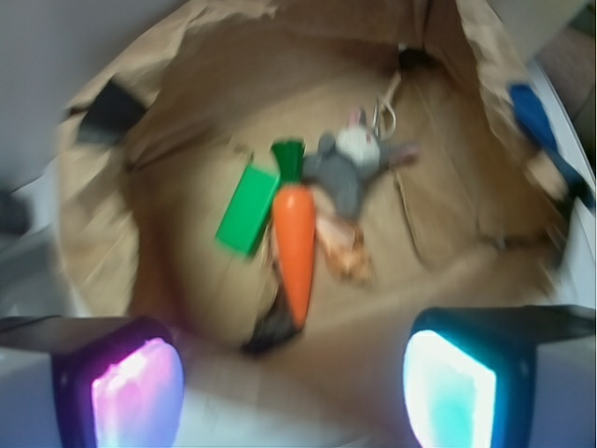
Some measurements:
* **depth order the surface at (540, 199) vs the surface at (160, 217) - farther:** the surface at (160, 217)
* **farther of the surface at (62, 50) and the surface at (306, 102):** the surface at (306, 102)
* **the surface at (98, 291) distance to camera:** 12.9 centimeters
